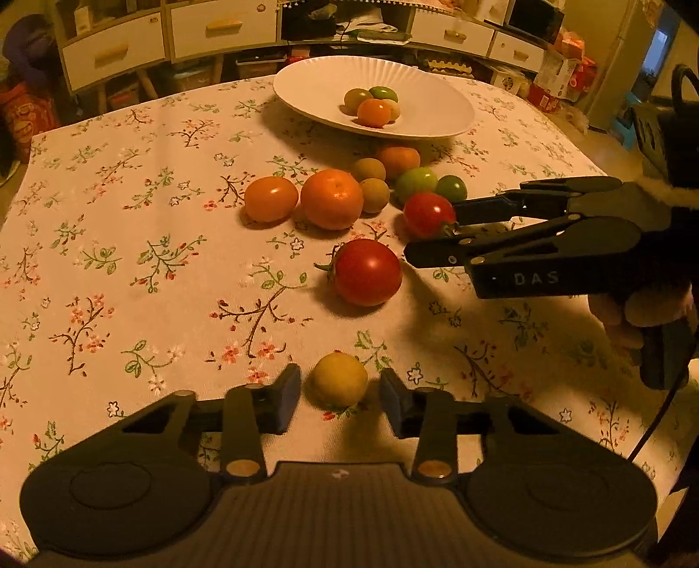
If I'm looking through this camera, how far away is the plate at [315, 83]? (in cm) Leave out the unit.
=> 26.1
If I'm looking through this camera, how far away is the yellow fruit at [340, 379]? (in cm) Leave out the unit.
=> 12.7
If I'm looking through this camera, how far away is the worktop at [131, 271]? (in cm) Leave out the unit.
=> 15.8
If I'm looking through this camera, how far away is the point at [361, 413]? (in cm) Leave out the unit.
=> 13.5
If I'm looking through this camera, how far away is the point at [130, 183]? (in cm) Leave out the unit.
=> 19.4
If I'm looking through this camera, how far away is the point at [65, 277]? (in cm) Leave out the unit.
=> 14.9
